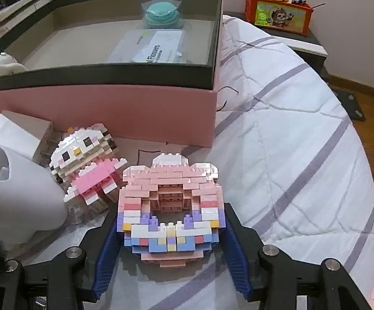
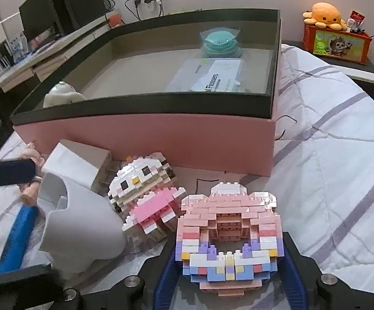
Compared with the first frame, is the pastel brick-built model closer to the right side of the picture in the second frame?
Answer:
yes
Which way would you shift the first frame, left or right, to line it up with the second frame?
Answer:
right
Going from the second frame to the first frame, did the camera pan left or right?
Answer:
right
